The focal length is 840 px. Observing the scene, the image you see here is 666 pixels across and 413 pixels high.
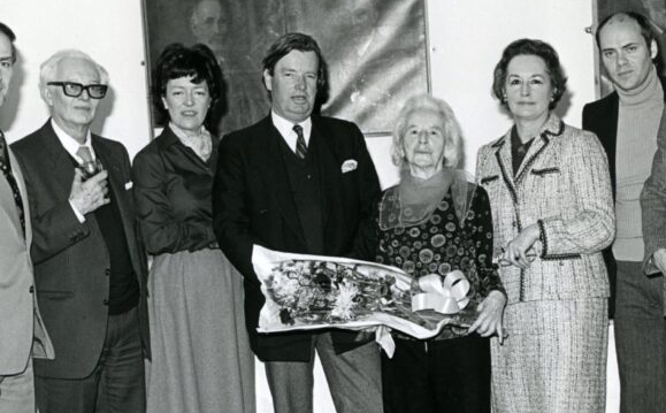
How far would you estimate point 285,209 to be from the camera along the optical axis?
11.2 ft

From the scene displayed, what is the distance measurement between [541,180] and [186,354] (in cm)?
160

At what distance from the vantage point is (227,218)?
3358mm

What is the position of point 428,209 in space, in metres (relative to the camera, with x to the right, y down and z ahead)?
(0.36, 0.01, 3.20)

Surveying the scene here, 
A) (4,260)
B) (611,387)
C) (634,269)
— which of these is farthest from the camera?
(611,387)

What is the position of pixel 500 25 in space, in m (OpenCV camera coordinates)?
(0.95, -1.02, 4.71)

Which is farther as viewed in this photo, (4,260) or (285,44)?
(285,44)

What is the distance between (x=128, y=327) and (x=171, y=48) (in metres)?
1.20

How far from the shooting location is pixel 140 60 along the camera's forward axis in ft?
15.7

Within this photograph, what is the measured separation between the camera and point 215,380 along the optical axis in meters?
3.50

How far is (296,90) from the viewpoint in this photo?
3471 mm

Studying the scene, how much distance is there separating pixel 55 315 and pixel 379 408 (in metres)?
1.34

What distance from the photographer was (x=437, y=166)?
3.32 m

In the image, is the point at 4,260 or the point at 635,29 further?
the point at 635,29

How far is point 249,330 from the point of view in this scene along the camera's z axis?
11.5ft

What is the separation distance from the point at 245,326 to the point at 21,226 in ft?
3.33

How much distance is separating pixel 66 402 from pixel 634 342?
7.59 feet

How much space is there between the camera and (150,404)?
3588 mm

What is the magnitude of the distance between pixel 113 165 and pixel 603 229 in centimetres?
201

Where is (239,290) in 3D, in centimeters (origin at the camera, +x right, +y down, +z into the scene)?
(-40, 36, 360)

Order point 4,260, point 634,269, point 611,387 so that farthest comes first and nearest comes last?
point 611,387, point 634,269, point 4,260

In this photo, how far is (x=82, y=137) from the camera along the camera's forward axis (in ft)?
11.5
